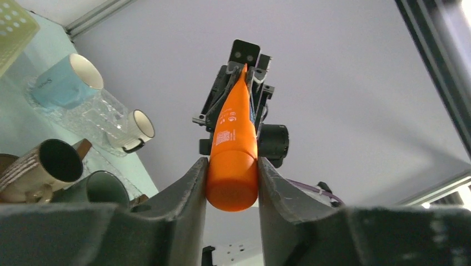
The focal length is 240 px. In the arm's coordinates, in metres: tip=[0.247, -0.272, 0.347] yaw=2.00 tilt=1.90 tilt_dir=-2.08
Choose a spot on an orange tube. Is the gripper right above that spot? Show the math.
Orange tube: at (233, 172)
Going straight down, the gripper lands at: (234, 163)
Gap right in the image ≈ -0.003 m
Gap up in the image ≈ -0.023 m
Image right, in the arm's axes = (cos(yaw), sin(yaw)) = (cos(2.00), sin(2.00)) = (-0.416, 0.909)
Image up, in the arm's axes = (-sin(yaw), cos(yaw)) = (-0.909, -0.416)
Move = gap right × image right + gap up × image up = -0.003 × (-0.416, 0.909) + (-0.023) × (-0.909, -0.416) = (0.022, 0.007) m
Target = tip + move = (0.247, -0.272) + (0.022, 0.007) = (0.269, -0.265) m
Distance to move = √(0.022² + 0.007²) = 0.023 m
Lined up (within 0.02 m)? 0.023 ≥ 0.02, so no
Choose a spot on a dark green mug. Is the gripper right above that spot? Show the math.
Dark green mug: at (100, 188)
Going straight down, the gripper lands at: (234, 163)
Gap right in the image ≈ -0.017 m
Gap up in the image ≈ 0.235 m, after correcting for the viewing angle (in raw pixels, the point is below the landing spot)
Image right, in the arm's axes = (cos(yaw), sin(yaw)) = (cos(2.00), sin(2.00)) = (-0.416, 0.909)
Image up, in the arm's axes = (-sin(yaw), cos(yaw)) = (-0.909, -0.416)
Move = gap right × image right + gap up × image up = -0.017 × (-0.416, 0.909) + 0.235 × (-0.909, -0.416) = (-0.207, -0.113) m
Target = tip + move = (0.247, -0.272) + (-0.207, -0.113) = (0.040, -0.385) m
Distance to move = √((-0.207)² + (-0.113)²) = 0.236 m
Lined up (within 0.02 m)? 0.236 ≥ 0.02, so no
